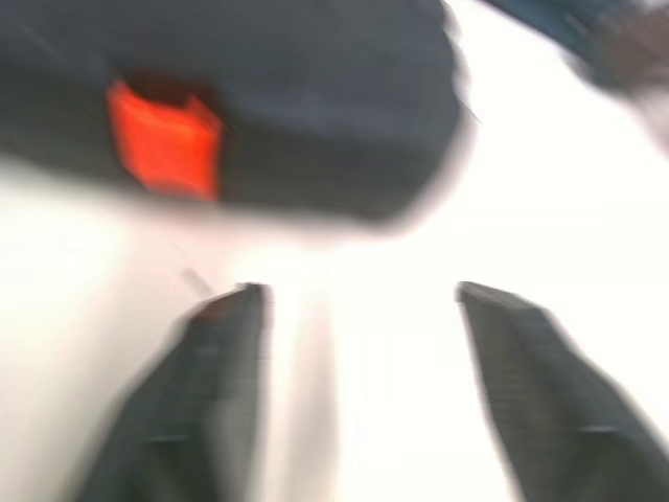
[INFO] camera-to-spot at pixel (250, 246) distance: 163 millimetres
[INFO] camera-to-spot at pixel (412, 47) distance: 171 millimetres
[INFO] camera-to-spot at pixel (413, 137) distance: 145 millimetres
